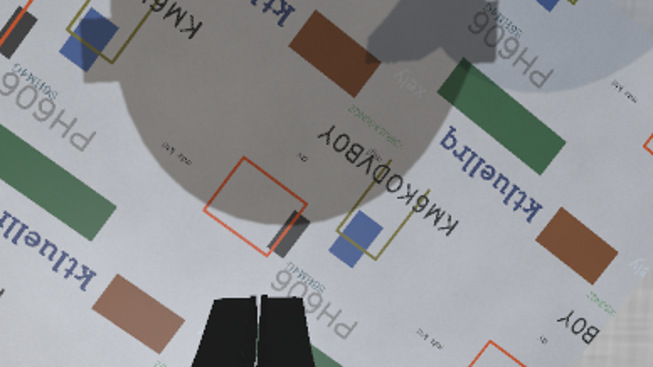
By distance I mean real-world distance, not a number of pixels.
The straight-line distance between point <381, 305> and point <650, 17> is 4.6 inches.
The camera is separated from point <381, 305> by 6.9 inches.
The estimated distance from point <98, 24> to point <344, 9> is 2.7 inches.
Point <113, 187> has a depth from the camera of 6.3 inches.
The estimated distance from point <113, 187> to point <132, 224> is 0.5 inches.
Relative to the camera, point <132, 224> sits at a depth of 6.3 inches.
